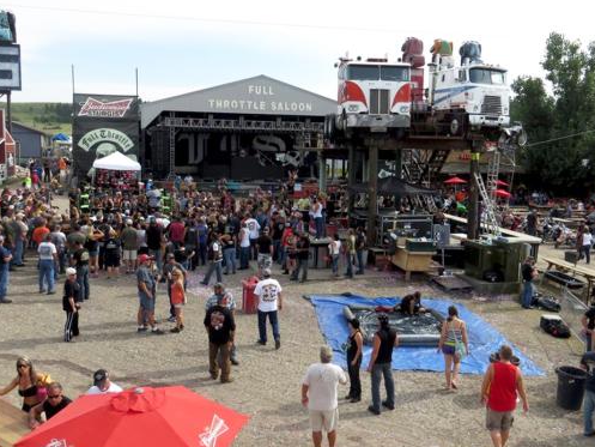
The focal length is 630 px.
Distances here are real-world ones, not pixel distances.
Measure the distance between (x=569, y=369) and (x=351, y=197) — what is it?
45.7 ft

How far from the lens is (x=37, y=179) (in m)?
34.9

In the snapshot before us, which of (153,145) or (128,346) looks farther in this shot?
(153,145)

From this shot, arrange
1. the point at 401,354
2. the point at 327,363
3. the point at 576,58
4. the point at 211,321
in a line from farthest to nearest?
the point at 576,58
the point at 401,354
the point at 211,321
the point at 327,363

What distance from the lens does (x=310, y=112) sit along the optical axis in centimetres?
4170

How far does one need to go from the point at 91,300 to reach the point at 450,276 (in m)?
9.78

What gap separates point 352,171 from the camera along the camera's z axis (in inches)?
909

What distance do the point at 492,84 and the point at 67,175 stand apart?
91.1 ft

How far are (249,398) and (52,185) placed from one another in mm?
29695

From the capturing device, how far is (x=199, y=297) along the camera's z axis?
14.8 metres

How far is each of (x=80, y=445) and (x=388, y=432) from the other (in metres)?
4.63

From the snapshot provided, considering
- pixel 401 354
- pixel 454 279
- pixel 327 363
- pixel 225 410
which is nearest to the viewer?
pixel 225 410

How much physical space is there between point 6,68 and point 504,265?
36.0 meters

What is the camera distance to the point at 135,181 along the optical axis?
3209cm

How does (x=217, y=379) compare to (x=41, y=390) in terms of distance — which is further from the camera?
(x=217, y=379)

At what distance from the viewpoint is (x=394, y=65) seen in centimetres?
2099

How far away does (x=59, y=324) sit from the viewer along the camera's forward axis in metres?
12.4

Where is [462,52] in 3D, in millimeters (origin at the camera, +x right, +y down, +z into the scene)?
(6145, -6367, 23323)

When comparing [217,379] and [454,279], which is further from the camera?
[454,279]

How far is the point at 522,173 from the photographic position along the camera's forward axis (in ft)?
140

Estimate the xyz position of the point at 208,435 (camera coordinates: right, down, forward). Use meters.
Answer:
(-0.75, 1.79, 5.30)

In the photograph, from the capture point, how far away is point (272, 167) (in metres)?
46.2

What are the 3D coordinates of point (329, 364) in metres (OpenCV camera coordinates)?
(0.39, 1.69, 7.49)
